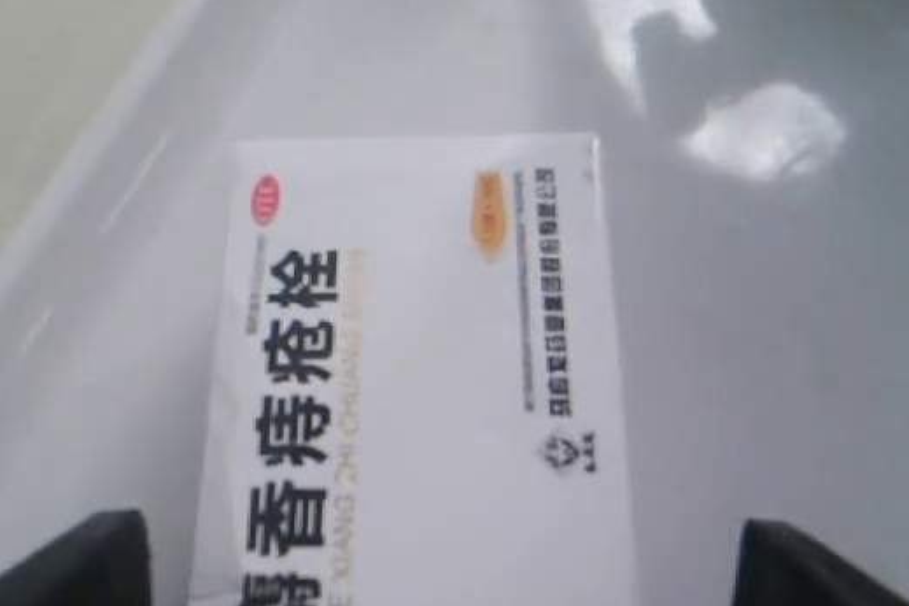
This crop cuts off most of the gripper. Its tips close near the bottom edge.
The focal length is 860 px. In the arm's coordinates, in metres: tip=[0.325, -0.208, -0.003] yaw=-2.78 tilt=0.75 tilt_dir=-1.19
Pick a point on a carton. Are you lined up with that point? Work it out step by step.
Carton: pixel (414, 475)
Where the gripper would land, going straight down: (455, 578)
Offset right in the image: about -0.005 m
Offset up in the image: about 0.012 m
Image right, in the arm's axes = (cos(yaw), sin(yaw)) = (cos(-2.78), sin(-2.78)) = (-0.935, -0.354)
Image up, in the arm's axes = (-sin(yaw), cos(yaw)) = (0.354, -0.935)
Move = offset right * image right + offset up * image up = -0.005 * (-0.935, -0.354) + 0.012 * (0.354, -0.935) = (0.009, -0.009) m
Target = tip + move = (0.325, -0.208) + (0.009, -0.009) = (0.334, -0.217) m
Distance to move = sqrt(0.009^2 + (-0.009)^2) = 0.013 m
Lined up (within 0.02 m)? 0.013 < 0.02, so yes
